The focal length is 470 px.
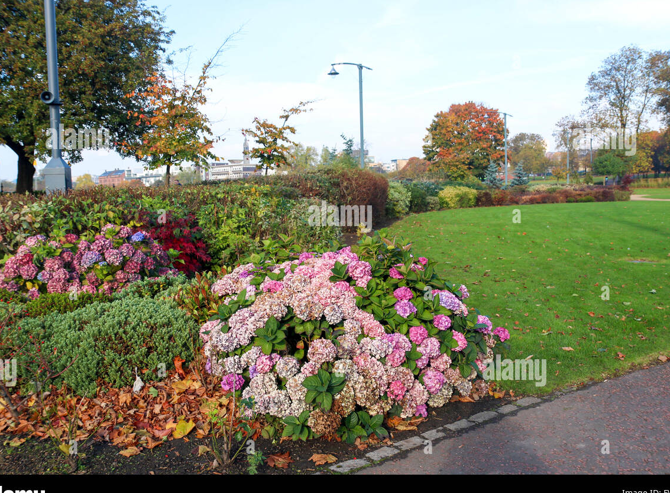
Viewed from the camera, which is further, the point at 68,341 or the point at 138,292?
the point at 138,292

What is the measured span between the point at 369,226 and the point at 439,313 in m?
9.80

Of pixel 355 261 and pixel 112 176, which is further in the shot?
pixel 112 176

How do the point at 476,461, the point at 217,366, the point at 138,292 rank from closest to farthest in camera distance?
1. the point at 476,461
2. the point at 217,366
3. the point at 138,292

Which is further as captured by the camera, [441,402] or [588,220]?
[588,220]

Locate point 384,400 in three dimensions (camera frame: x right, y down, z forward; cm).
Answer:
(38, 120, 364)

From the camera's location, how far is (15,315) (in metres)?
4.53

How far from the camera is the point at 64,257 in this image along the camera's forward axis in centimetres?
543

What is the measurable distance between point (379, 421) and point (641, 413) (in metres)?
2.24

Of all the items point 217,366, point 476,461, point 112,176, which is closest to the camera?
point 476,461

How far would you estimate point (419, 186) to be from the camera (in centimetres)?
2163

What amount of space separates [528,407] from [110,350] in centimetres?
364

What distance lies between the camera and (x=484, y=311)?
6910mm

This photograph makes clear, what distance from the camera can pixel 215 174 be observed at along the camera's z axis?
17820mm

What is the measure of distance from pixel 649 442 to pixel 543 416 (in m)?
0.74

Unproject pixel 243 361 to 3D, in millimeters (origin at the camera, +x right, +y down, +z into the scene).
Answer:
(-692, 866, 3541)

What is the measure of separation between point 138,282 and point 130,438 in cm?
237

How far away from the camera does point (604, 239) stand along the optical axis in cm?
1301

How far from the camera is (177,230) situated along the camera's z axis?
21.5ft

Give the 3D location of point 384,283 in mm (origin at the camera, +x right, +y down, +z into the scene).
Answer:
(443, 326, 4161)

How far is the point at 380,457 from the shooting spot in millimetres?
3293

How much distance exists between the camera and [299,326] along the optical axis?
3582 mm
